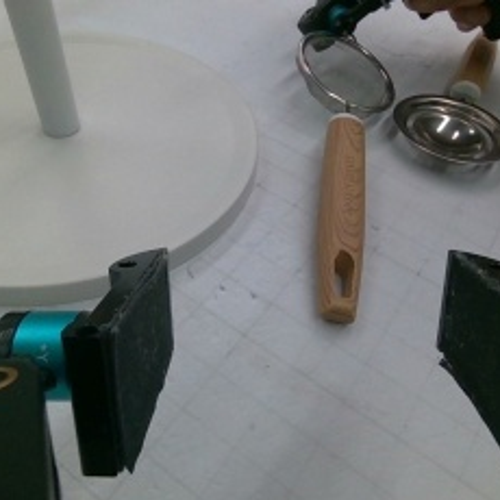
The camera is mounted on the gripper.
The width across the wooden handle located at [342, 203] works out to 2.1 cm.
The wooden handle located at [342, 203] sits 23.0 cm from the camera.
